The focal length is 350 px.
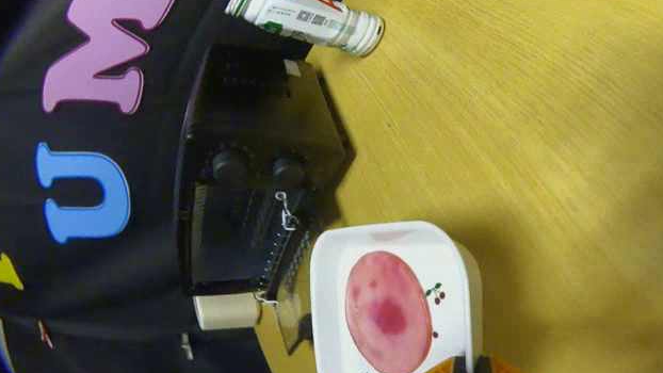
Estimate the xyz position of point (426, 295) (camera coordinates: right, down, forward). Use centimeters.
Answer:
(4.8, 6.7, 17.4)

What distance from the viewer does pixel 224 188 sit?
1.298ft

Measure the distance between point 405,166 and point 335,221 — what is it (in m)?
0.16

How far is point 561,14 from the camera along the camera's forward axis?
0.18m

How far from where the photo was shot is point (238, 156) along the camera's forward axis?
347 millimetres

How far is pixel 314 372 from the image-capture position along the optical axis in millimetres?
498

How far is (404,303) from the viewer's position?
189mm

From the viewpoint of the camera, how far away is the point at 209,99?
1.217 ft

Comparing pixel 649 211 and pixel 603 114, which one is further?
pixel 603 114

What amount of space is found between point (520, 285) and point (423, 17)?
313mm

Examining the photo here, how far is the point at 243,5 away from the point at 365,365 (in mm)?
411

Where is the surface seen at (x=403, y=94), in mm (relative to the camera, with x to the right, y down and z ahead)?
(66, -107, 339)

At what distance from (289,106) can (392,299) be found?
0.969ft

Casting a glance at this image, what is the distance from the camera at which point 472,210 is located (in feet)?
0.83

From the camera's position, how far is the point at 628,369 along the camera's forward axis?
5.00 inches

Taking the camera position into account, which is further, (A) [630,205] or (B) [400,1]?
(B) [400,1]

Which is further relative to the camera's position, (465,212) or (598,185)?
(465,212)
